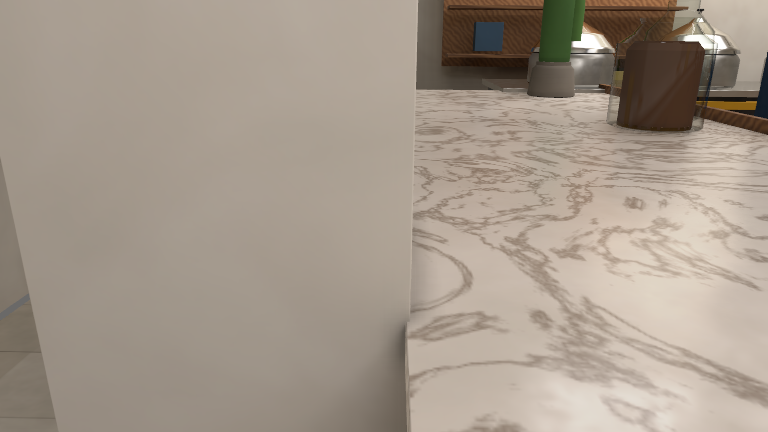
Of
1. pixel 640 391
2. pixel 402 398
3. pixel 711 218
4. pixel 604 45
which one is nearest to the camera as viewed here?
pixel 640 391

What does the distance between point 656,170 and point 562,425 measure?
1.128 meters

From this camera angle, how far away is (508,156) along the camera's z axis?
61.65 inches

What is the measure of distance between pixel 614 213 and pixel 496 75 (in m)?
4.013

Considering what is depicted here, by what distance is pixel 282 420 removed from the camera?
689mm

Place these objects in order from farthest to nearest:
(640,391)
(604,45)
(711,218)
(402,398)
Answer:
(604,45) > (711,218) > (402,398) > (640,391)

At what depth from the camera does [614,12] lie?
4.489m

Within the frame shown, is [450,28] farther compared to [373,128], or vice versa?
[450,28]

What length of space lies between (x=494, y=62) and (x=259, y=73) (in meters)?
4.364

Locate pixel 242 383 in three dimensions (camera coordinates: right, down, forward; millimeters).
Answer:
(-175, 207, 674)

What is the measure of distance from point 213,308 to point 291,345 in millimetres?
102

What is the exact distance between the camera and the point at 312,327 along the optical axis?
64.8 centimetres

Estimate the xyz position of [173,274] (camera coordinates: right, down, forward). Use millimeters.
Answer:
(-243, 68, 630)

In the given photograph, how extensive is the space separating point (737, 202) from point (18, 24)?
4.132 ft

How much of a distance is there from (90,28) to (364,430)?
21.78 inches

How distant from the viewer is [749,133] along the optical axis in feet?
6.552

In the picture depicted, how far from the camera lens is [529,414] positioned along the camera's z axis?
48.5cm

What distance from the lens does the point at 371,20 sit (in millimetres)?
541

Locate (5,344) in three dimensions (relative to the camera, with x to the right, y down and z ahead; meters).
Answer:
(-1.565, 0.531, 2.254)

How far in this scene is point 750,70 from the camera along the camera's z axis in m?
4.775

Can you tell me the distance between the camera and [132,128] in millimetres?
579

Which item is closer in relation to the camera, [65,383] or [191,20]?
[191,20]

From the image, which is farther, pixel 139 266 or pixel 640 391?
pixel 139 266
